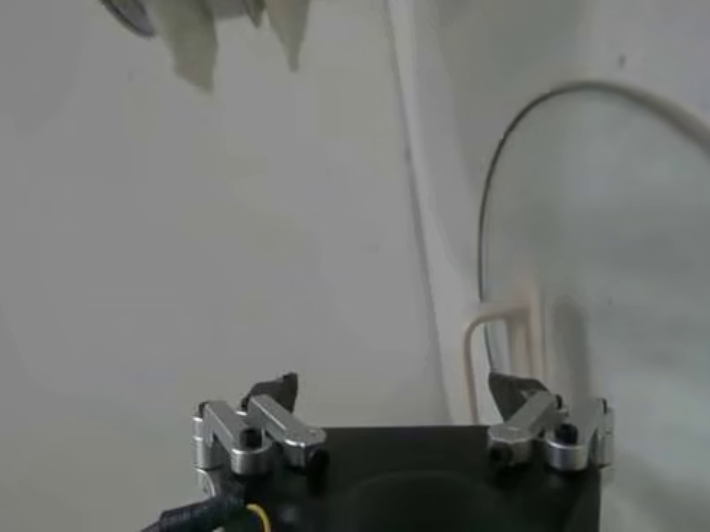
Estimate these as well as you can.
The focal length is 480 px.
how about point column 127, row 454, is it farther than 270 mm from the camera yes
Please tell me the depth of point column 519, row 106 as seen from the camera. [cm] 28
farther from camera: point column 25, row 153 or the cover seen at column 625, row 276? point column 25, row 153
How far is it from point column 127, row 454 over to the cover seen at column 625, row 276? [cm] 63
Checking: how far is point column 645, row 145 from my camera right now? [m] 0.18
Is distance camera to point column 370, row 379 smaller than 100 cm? yes
